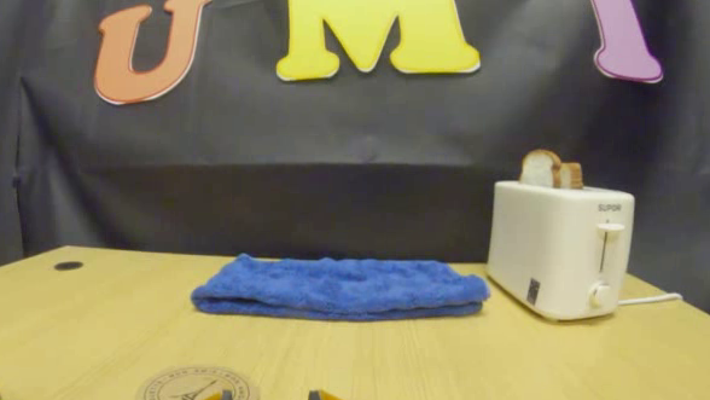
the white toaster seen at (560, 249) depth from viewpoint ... 15.5 in
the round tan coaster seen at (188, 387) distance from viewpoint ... 9.9 in
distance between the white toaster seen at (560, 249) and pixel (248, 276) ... 15.8 in
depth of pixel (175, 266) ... 23.9 in
